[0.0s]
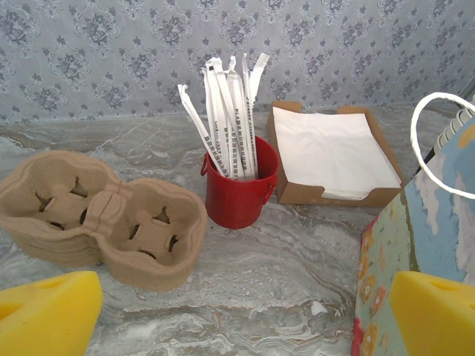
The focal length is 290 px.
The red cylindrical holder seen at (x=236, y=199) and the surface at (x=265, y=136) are 0.230 metres apart.
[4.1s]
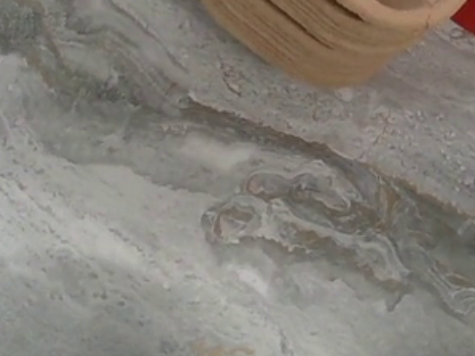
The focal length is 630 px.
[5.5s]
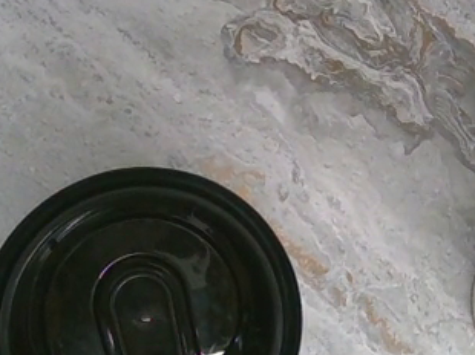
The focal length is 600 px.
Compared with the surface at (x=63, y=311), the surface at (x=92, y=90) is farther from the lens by 0.053 metres.
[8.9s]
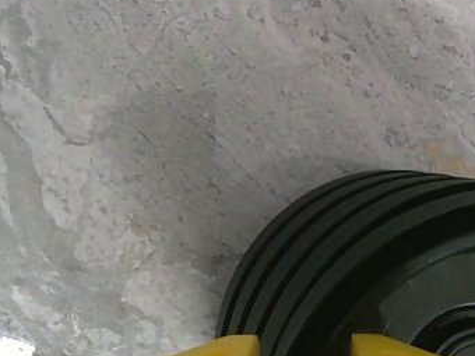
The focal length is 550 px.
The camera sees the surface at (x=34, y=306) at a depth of 0.148 metres.
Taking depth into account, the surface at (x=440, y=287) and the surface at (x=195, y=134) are 0.075 metres apart.
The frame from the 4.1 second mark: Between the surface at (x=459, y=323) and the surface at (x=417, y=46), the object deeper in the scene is the surface at (x=417, y=46).
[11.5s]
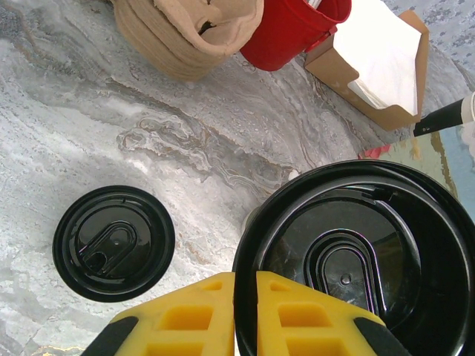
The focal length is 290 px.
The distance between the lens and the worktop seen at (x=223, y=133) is 0.355 metres.
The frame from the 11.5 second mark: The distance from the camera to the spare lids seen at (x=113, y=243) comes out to 0.240 metres.
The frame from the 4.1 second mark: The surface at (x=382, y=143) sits 0.337 metres from the camera.
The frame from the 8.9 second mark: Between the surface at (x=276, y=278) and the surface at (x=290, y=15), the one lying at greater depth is the surface at (x=290, y=15).
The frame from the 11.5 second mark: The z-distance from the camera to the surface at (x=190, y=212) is 0.318 metres.
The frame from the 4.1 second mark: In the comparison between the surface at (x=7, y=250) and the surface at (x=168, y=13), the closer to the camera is the surface at (x=7, y=250).
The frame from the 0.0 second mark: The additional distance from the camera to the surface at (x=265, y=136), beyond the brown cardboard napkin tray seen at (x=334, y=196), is 0.113 metres.
